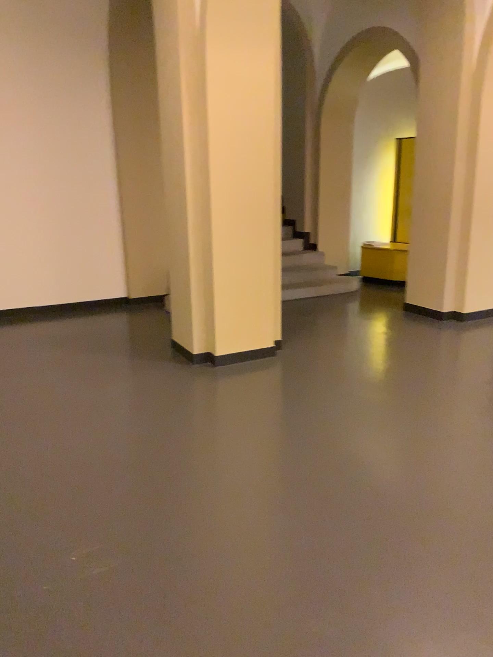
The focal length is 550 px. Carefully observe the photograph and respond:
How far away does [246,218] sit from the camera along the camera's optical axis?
13.6 ft

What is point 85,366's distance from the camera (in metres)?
4.32

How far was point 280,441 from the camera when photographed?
3062 millimetres

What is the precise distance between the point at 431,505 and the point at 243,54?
314 centimetres

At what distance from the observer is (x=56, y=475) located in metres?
2.73

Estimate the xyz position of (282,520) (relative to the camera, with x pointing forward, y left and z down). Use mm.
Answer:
(2355, -159, 861)

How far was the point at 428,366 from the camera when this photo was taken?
422 cm

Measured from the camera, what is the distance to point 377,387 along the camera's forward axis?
3.83 meters

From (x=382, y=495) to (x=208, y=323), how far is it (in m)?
2.08

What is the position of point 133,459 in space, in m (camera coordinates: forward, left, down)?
(2.87, 0.59, 0.73)

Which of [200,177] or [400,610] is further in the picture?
[200,177]

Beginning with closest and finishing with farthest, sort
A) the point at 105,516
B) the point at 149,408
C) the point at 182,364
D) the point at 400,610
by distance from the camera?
the point at 400,610, the point at 105,516, the point at 149,408, the point at 182,364

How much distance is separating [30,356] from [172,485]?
2505 mm

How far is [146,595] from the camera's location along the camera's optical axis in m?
1.93

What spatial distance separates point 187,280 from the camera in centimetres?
435

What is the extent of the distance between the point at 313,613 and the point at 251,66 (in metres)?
3.45

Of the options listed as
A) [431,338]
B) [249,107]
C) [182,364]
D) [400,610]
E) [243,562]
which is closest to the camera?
[400,610]

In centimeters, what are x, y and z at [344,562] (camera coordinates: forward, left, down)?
(210, -38, 92)

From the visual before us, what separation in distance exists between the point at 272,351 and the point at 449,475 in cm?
211

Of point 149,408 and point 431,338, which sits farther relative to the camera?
point 431,338

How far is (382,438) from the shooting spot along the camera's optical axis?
10.1 ft

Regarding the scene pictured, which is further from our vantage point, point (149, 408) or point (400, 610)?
point (149, 408)

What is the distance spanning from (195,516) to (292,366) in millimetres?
2037
